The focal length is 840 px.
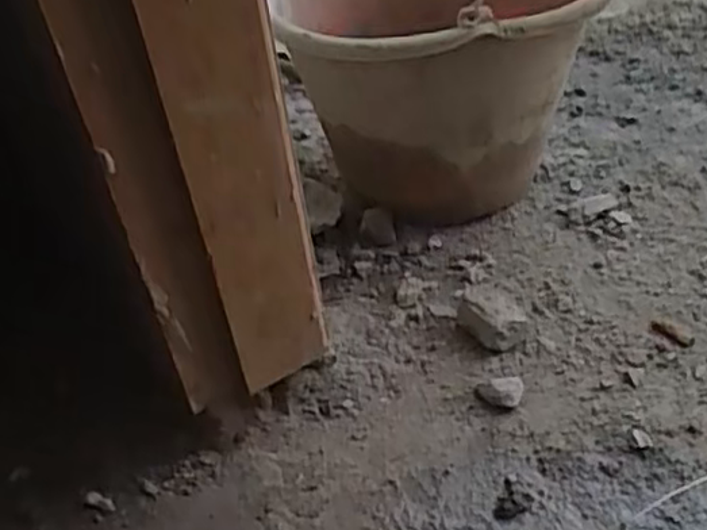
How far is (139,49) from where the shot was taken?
405mm

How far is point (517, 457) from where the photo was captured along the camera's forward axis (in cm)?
56.0

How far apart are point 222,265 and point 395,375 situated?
7.41 inches

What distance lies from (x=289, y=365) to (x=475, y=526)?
0.528ft

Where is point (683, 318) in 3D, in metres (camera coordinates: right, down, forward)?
(0.260, 0.042, 0.638)

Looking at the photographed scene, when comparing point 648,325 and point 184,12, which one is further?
point 648,325

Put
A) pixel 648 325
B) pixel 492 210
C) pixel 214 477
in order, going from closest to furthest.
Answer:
pixel 214 477, pixel 648 325, pixel 492 210

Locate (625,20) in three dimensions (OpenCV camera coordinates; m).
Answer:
(0.329, -0.295, 1.010)

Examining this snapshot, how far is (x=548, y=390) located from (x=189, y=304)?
267mm

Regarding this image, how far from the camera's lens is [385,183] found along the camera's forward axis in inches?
28.16

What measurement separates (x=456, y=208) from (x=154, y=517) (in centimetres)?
35.4

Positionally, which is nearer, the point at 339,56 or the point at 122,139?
the point at 122,139

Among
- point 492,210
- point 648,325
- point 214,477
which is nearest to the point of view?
point 214,477

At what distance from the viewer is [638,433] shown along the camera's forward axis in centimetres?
56.2

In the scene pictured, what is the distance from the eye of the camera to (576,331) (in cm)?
63.7

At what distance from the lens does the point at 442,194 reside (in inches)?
28.36

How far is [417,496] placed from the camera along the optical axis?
547mm

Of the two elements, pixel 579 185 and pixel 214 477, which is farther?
pixel 579 185

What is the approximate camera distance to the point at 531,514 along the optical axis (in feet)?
1.722

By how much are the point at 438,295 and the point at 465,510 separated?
20.4 cm

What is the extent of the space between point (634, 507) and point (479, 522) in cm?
10.3

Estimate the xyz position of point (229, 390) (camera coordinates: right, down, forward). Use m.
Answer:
(-0.080, 0.082, 0.559)

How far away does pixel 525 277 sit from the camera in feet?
2.265
